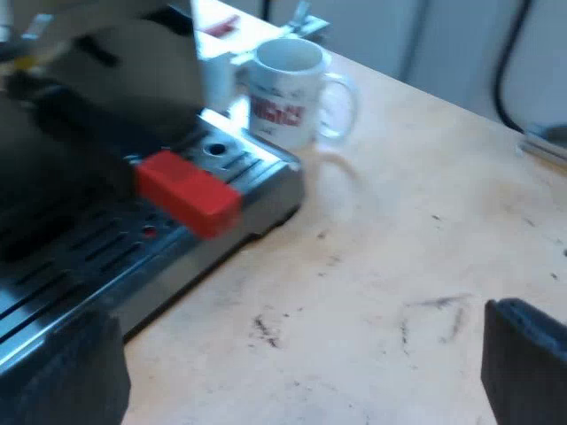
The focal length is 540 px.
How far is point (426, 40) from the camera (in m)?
1.401
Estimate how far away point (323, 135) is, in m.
0.615
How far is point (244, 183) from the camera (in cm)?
45.0
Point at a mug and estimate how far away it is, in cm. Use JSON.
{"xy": [290, 79], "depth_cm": 53.0}
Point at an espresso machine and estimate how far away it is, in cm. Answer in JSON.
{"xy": [133, 188], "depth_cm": 24.6}
